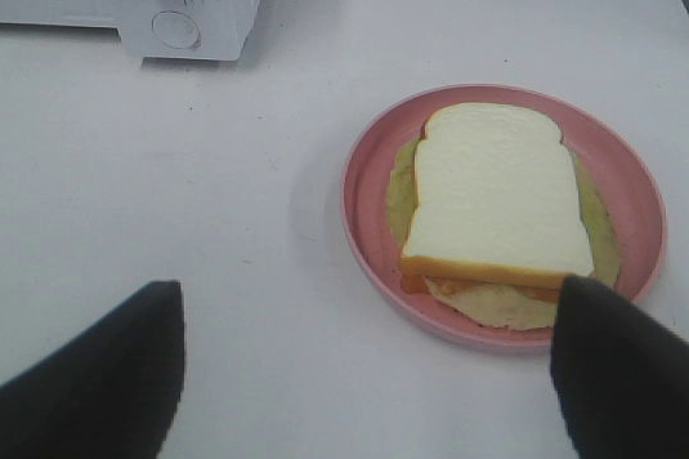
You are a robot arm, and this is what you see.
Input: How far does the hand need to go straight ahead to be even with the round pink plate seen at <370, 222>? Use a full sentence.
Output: The forward offset of the round pink plate seen at <370, 222> from the gripper's fingertips along the gripper's pointing direction is 28.6 centimetres.
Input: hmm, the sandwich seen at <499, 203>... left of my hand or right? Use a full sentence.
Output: For alignment with the sandwich seen at <499, 203>, the direction of travel is right.
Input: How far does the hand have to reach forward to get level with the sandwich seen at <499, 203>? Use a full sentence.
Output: In the gripper's forward direction, the gap from the tips to the sandwich seen at <499, 203> measures 25.1 centimetres.
